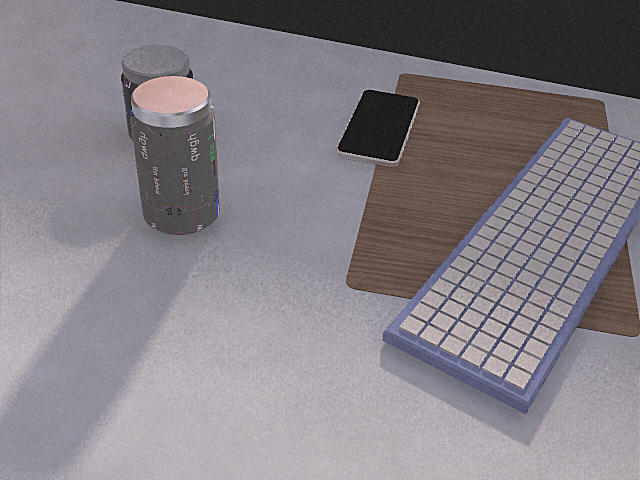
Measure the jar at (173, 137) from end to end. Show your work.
Actual span: about 14.9 cm
Edge pixels: (169, 76), (180, 234)
Span in the image = sqrt((180 - 169)^2 + (234 - 76)^2) = 158 px
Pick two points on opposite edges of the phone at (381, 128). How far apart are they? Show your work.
Actual span: about 7.5 cm
Edge pixels: (350, 117), (407, 138)
Span in the image = sqrt((407 - 350)^2 + (138 - 117)^2) = 61 px
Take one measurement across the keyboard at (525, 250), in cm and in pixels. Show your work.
Actual span: about 13.1 cm
Edge pixels: (477, 222), (596, 291)
Span in the image = sqrt((596 - 477)^2 + (291 - 222)^2) = 138 px
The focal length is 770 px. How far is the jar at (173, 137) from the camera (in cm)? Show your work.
Distance = focal length * actual span / span in the image = 770 * 14.9 / 158 = 72.6 cm
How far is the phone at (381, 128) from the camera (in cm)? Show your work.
Distance = focal length * actual span / span in the image = 770 * 7.5 / 61 = 94.7 cm
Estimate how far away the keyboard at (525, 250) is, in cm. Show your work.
Distance = focal length * actual span / span in the image = 770 * 13.1 / 138 = 73.1 cm
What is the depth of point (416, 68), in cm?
103.2
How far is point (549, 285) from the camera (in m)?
0.688
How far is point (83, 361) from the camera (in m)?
0.622
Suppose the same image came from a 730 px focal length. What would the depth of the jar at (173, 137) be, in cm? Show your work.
Distance = focal length * actual span / span in the image = 730 * 14.9 / 158 = 68.8 cm
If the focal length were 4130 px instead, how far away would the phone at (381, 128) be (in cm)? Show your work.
Distance = focal length * actual span / span in the image = 4130 * 7.5 / 61 = 507.8 cm
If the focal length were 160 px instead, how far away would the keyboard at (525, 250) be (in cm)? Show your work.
Distance = focal length * actual span / span in the image = 160 * 13.1 / 138 = 15.2 cm
